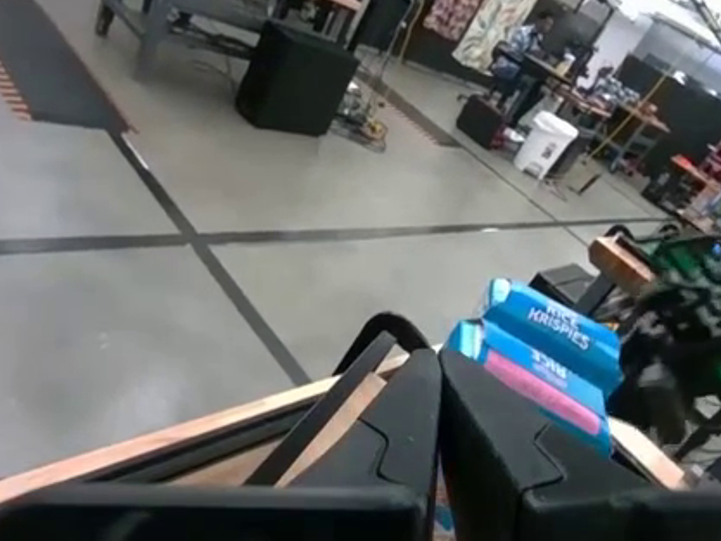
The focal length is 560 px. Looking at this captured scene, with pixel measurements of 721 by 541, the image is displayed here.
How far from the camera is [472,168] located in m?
4.786

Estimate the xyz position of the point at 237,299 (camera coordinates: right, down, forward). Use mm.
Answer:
(-439, 106, 2045)

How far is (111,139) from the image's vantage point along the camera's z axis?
2560 mm

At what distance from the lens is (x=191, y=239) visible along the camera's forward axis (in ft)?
7.299

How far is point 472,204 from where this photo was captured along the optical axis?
4036 mm

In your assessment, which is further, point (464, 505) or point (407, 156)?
point (407, 156)

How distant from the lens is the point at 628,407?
0.463 meters

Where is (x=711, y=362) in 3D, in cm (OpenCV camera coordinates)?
(28.8, 7.5, 44.0)

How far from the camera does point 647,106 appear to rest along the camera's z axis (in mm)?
4973

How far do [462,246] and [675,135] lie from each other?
9.904ft

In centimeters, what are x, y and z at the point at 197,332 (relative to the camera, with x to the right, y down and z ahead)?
(-51.9, 20.1, 182.7)

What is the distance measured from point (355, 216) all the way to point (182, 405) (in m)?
1.673

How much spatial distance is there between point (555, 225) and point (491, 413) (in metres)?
4.792

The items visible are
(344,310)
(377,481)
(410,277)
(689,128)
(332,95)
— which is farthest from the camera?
(689,128)

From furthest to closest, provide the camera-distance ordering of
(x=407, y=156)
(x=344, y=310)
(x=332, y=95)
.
1. (x=407, y=156)
2. (x=332, y=95)
3. (x=344, y=310)

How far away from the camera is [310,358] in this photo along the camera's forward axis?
1.963m

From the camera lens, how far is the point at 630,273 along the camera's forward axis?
1544 mm

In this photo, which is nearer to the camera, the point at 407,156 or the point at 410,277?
the point at 410,277

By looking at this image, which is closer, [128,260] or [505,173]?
[128,260]

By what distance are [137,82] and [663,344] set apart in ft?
10.767

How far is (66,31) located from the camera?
3273 millimetres

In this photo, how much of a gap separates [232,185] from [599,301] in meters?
1.768

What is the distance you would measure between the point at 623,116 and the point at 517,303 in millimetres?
5602
